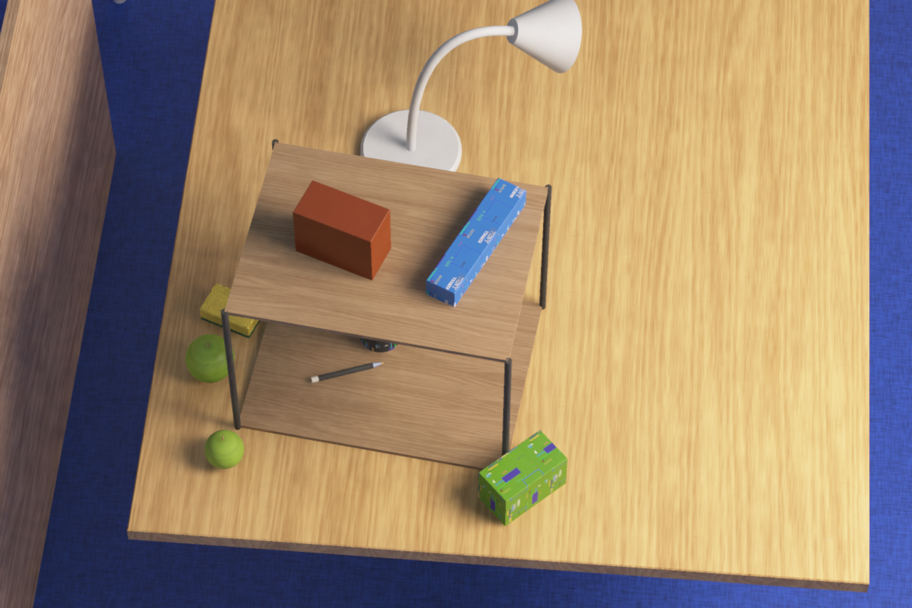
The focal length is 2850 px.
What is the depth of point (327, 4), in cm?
485.2
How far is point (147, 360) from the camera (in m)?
5.243
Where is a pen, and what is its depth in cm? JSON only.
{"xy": [344, 371], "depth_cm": 442.0}
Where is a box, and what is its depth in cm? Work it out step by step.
Pixel: (476, 242)
Edge pixels: (460, 231), (491, 253)
Size in the image = sqrt((491 - 460)^2 + (253 - 231)^2) = 38 px
Real size ≈ 5.5 cm
Depth = focal length * real size / size in the image = 2850 * 5.5 / 38 = 412.5 cm
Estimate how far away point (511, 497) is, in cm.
422.8
